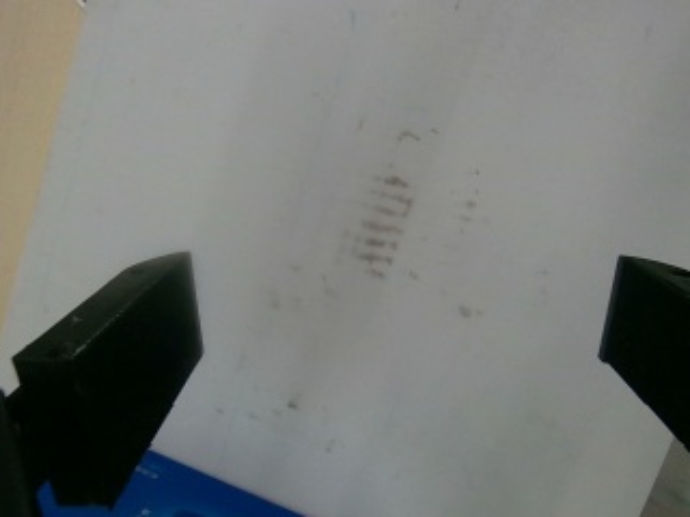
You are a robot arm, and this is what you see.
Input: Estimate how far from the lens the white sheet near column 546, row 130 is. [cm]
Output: It's roughly 31.4 cm from the lens.
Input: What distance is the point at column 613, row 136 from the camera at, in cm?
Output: Approximately 30.8 cm.
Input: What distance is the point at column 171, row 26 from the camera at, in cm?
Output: Depth: 34.6 cm.
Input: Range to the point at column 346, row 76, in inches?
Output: About 13.0 in from the camera.
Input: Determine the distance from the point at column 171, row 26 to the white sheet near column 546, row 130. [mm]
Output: Roughly 280 mm.
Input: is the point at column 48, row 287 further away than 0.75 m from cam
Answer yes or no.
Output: no
